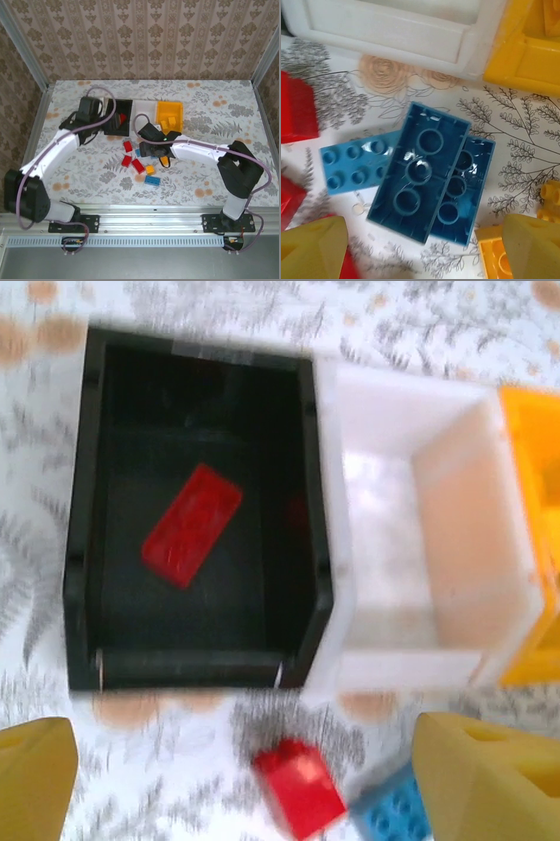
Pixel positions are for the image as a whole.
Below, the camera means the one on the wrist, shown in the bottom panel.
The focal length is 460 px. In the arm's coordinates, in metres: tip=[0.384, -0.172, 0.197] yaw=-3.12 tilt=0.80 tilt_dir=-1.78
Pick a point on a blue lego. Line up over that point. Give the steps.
Blue lego: at (391, 815)
Going straight down, the gripper lands at: (168, 727)
Error right in the picture ~ 0.123 m
Error up in the picture ~ -0.048 m
Picture right, in the arm's axes = (cos(yaw), sin(yaw)) = (cos(-3.12), sin(-3.12)) = (-1.000, -0.022)
Picture up, in the arm's axes = (-sin(yaw), cos(yaw)) = (0.022, -1.000)
Move = error right * picture right + error up * picture up = 0.123 * (-1.000, -0.022) + (-0.048) * (0.022, -1.000) = (-0.124, 0.045) m
New position = tip + move = (0.384, -0.172) + (-0.124, 0.045) = (0.260, -0.127) m
Length of the move = sqrt((-0.124)**2 + 0.045**2) = 0.132 m
Lined up before moving (within 0.02 m)? 0.132 >= 0.02, so no
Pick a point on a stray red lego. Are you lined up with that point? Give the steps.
Stray red lego: at (299, 789)
Going straight down, the gripper lands at: (168, 727)
Error right in the picture ~ 0.064 m
Error up in the picture ~ -0.030 m
Picture right, in the arm's axes = (cos(yaw), sin(yaw)) = (cos(-3.12), sin(-3.12)) = (-1.000, -0.022)
Picture up, in the arm's axes = (-sin(yaw), cos(yaw)) = (0.022, -1.000)
Move = error right * picture right + error up * picture up = 0.064 * (-1.000, -0.022) + (-0.030) * (0.022, -1.000) = (-0.065, 0.029) m
New position = tip + move = (0.384, -0.172) + (-0.065, 0.029) = (0.319, -0.143) m
Length of the move = sqrt((-0.065)**2 + 0.029**2) = 0.071 m
Lined up (within 0.02 m)? 0.071 >= 0.02, so no
